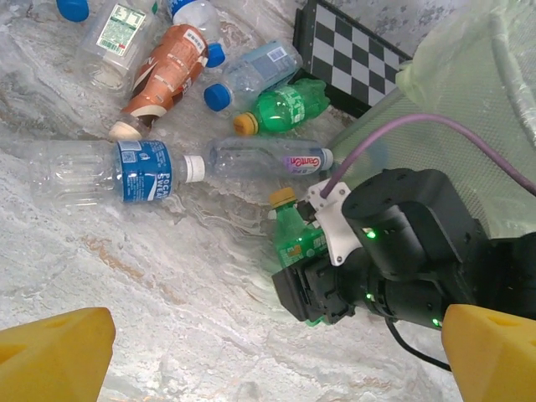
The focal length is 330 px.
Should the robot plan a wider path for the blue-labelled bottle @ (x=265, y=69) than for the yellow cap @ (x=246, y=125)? yes
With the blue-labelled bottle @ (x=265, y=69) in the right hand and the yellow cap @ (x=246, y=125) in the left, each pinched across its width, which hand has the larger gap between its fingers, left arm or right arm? right arm
